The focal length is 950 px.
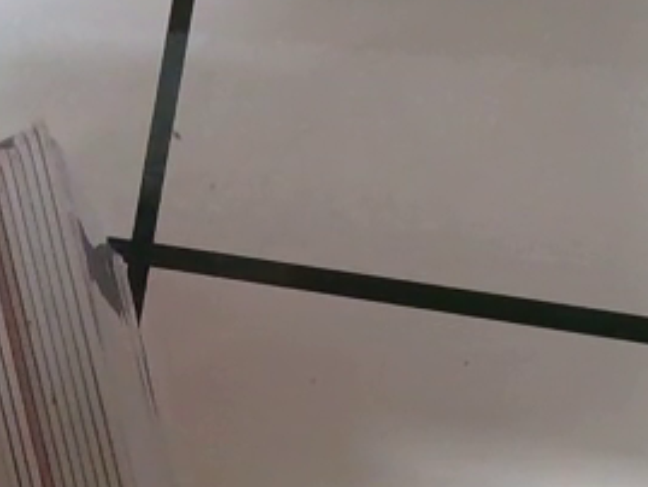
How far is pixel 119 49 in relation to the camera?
16.5 centimetres

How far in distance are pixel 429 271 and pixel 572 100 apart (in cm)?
3.4

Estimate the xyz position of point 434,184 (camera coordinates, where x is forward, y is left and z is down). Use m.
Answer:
(0.152, -0.017, -0.009)

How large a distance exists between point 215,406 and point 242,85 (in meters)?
0.053

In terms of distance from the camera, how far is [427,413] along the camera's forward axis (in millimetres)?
147

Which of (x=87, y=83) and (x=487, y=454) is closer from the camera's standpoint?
(x=487, y=454)

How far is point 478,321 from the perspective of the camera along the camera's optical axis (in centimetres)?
14.8

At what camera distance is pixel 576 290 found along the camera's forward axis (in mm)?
145

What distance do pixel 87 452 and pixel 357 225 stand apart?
75 mm

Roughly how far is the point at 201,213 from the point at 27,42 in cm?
4.5

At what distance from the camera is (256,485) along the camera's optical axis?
15.1cm

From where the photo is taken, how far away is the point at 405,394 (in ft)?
0.487

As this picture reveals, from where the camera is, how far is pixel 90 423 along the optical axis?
87 mm

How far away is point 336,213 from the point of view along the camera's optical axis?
0.154 metres

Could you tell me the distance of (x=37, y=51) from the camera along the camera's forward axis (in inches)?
6.61

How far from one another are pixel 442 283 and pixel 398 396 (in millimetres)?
19

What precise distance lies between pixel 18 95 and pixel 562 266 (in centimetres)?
9.7

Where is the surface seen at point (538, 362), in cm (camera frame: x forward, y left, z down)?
(14.5, -3.2, 1.8)

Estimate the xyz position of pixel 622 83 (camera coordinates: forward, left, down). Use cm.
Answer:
(14.8, -4.5, -2.4)
